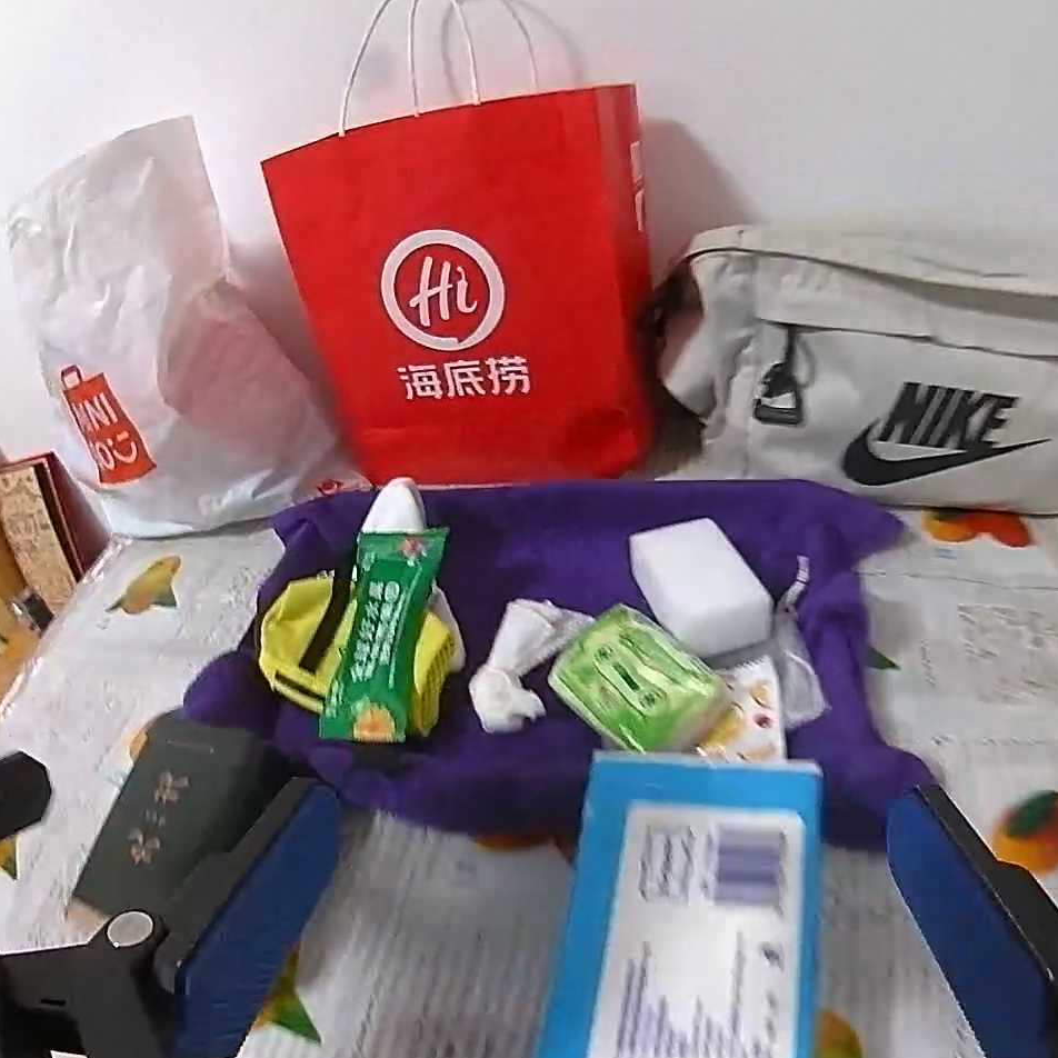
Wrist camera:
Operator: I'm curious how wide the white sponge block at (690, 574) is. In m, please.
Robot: About 0.055 meters
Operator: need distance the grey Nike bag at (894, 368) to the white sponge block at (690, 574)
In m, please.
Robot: About 0.187 meters
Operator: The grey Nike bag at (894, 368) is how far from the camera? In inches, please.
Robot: About 15.0 inches
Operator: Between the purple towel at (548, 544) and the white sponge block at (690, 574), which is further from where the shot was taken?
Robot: The purple towel
